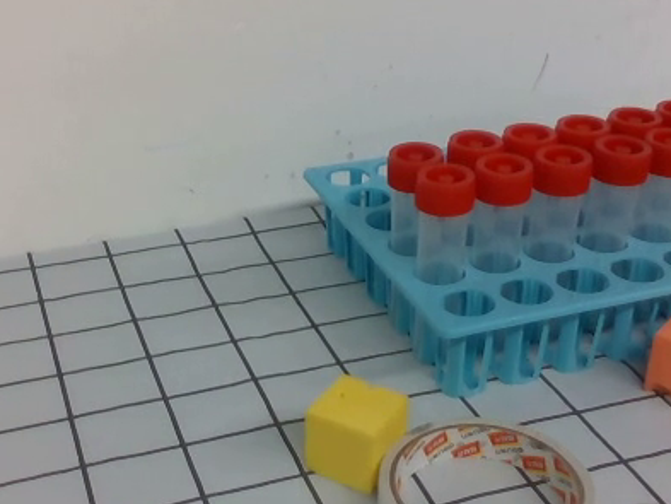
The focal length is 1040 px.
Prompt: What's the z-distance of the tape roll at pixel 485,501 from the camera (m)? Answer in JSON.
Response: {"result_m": 0.465}

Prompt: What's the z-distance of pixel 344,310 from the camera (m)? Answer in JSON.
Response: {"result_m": 0.605}

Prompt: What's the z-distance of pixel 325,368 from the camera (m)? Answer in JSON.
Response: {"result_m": 0.553}

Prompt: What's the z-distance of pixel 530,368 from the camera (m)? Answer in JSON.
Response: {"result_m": 0.549}

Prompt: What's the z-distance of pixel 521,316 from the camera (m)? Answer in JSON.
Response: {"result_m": 0.511}

